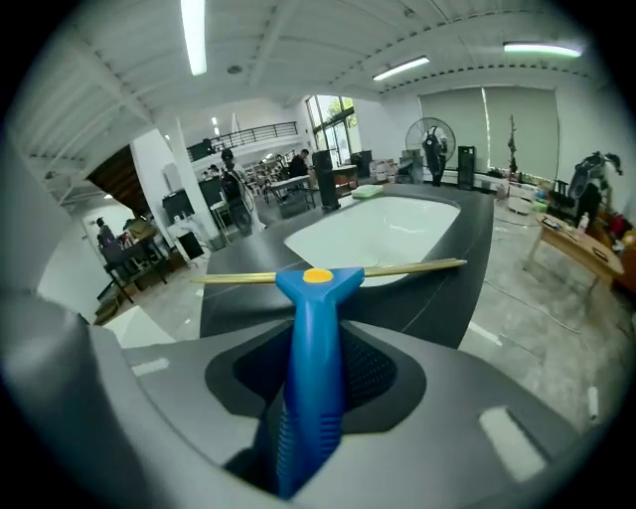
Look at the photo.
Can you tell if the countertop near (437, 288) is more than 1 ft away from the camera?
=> nope
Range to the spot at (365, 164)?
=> roughly 14.3 ft
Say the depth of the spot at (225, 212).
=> roughly 9.2 ft
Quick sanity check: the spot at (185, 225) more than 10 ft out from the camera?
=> nope
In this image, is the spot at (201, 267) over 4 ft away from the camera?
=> yep
